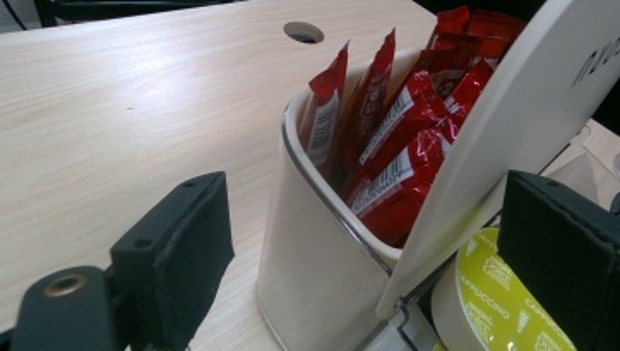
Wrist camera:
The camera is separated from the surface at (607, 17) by 0.083 m.
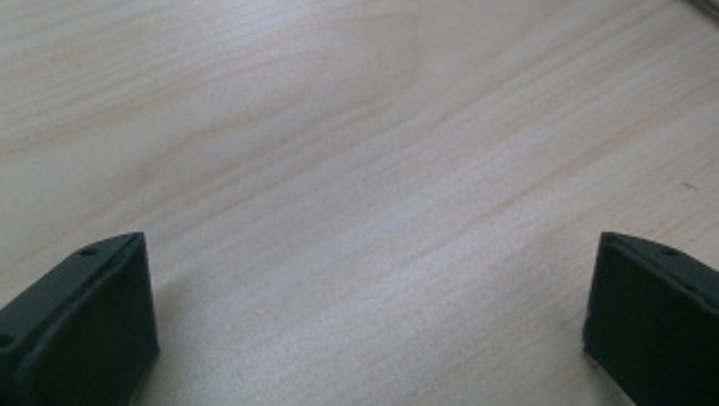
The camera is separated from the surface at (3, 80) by 0.125 m.
